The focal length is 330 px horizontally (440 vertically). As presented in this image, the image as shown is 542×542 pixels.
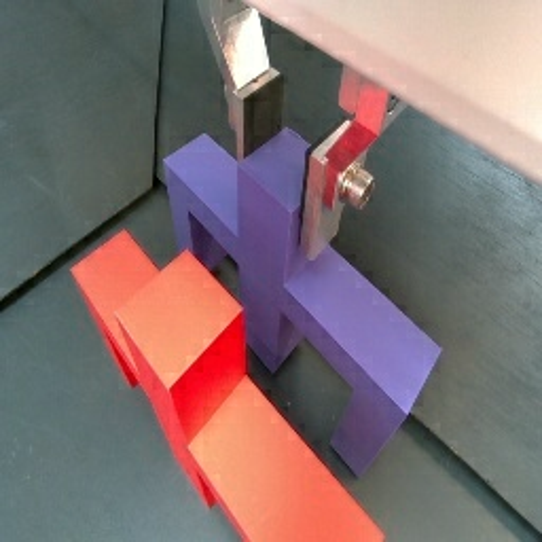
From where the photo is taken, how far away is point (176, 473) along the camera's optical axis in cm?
17.8

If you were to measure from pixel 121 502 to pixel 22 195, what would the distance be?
6.90 inches

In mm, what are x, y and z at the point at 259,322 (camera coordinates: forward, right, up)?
(195, -3, -22)

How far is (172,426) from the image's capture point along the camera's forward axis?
12.7 cm

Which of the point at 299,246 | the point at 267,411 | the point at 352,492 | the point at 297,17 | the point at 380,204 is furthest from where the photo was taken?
the point at 380,204

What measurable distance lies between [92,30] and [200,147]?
14.6 centimetres

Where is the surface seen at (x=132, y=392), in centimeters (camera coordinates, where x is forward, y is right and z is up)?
(20.1, -8.0, -5.5)

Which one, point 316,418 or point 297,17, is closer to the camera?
point 297,17

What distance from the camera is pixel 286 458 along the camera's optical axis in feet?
0.383

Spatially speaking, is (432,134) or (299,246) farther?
(432,134)

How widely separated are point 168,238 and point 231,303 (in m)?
0.174

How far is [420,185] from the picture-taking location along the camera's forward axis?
0.193 m

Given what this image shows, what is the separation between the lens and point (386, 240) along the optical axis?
201mm

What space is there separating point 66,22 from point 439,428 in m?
0.332

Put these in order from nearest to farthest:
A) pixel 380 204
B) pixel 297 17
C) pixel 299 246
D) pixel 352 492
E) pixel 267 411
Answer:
pixel 297 17, pixel 267 411, pixel 299 246, pixel 352 492, pixel 380 204

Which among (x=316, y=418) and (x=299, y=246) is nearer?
(x=299, y=246)

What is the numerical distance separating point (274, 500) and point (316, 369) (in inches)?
4.19

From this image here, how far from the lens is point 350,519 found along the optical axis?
4.21 inches

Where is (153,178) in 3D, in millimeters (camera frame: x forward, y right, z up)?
(297, -100, 64)

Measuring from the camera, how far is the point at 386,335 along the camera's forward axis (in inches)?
5.68

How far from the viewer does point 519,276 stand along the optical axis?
0.168 meters

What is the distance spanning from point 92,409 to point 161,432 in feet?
0.146

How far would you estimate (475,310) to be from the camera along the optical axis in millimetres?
177
